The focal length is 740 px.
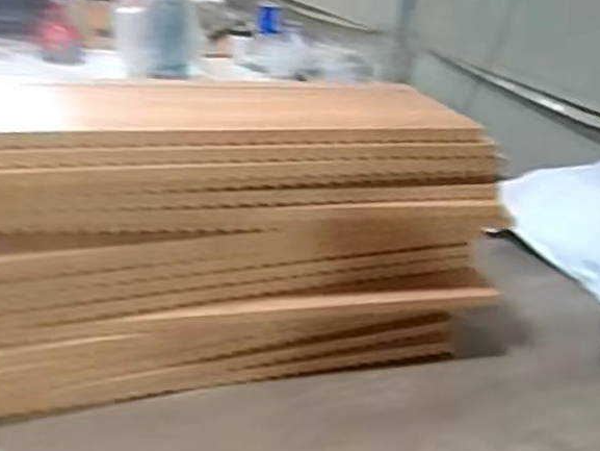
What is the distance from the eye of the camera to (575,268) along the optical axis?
39.36 inches

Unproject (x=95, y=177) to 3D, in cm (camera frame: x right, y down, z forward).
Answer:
(-16.7, -3.9, 62.9)

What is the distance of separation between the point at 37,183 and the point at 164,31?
1306mm

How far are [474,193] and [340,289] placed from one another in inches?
6.74

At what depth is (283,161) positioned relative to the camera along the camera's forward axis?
0.664m

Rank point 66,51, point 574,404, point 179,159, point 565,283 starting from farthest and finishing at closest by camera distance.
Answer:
point 66,51, point 565,283, point 574,404, point 179,159

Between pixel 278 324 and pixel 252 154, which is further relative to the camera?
pixel 278 324

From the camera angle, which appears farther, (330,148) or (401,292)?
(401,292)

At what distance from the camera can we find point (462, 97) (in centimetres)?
166.3

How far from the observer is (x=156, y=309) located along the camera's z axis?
27.89 inches

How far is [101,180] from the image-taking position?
0.633 m

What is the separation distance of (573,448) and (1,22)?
2.214 m

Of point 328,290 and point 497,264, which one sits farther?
point 497,264

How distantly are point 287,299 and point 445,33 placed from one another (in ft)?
3.916

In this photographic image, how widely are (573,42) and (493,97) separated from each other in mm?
195

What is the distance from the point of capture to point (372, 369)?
79.7cm

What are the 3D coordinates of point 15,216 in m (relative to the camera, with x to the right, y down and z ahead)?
(-0.230, -0.007, 0.631)

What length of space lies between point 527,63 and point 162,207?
1136 millimetres

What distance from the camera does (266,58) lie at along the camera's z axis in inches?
84.18

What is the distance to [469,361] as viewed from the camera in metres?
0.817

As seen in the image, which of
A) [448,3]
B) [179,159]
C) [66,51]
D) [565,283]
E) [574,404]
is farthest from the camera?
[66,51]

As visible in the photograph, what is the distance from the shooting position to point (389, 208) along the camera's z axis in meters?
0.745

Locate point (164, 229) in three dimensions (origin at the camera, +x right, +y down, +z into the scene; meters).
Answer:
(-0.119, 0.004, 0.678)
